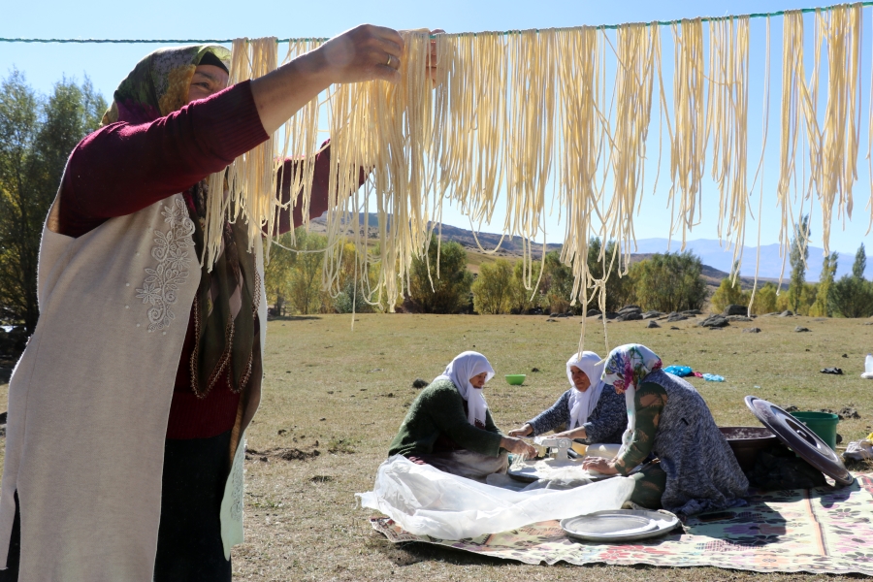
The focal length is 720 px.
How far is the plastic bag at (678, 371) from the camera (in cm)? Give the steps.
Edge pixels: (663, 369), (693, 371)
Real size: about 35.5 cm
Size in pixels = sqrt((693 - 663)^2 + (371 - 369)^2) = 30 px
Distance = focal length * real size / size in pixels = 720 * 35.5 / 30 = 852.0 cm
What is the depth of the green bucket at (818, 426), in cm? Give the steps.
Edge pixels: (790, 412), (834, 449)
Real size: about 42.4 cm
Size in pixels = sqrt((834 - 790)^2 + (449 - 412)^2) = 57 px
Distance = focal length * real size / size in pixels = 720 * 42.4 / 57 = 535.6 cm
